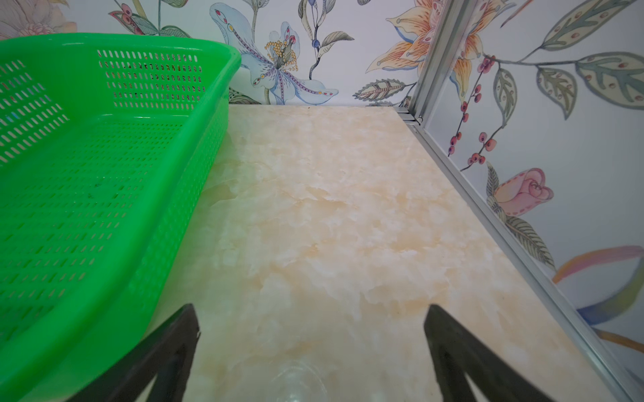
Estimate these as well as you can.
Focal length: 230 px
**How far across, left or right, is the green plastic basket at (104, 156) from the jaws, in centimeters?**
left 25.1 centimeters

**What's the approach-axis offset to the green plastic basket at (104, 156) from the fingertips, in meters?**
0.192 meters

